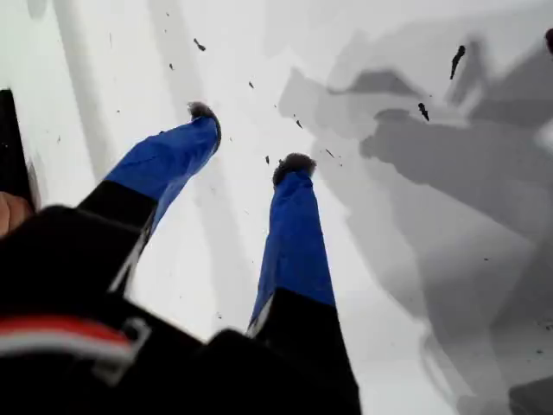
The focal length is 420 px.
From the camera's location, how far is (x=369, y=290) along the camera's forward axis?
0.494ft

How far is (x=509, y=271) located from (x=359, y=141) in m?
0.055

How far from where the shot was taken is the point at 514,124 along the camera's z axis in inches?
3.96

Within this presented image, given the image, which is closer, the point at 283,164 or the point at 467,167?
the point at 467,167

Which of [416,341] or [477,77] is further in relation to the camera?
[416,341]

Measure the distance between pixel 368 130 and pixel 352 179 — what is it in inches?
0.71

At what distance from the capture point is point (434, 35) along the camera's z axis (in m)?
0.106

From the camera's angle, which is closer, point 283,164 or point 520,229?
point 520,229

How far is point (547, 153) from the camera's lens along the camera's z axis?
9.8 centimetres

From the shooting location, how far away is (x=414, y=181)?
123 mm

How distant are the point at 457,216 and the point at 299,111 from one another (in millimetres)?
60

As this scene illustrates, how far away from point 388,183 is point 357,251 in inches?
1.17

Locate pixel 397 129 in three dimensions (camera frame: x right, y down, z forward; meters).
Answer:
(0.035, -0.022, 0.121)

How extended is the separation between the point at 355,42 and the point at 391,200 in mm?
47

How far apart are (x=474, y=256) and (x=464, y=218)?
1.1 cm

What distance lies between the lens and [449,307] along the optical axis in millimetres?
130

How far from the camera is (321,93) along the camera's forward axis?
13.4cm

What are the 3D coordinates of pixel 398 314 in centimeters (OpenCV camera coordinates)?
(4.3, 3.6, 14.5)

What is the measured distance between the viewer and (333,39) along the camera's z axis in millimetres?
125

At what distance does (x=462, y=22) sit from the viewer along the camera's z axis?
10.1 cm

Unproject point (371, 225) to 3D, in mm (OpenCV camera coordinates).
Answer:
(32, 6, 140)
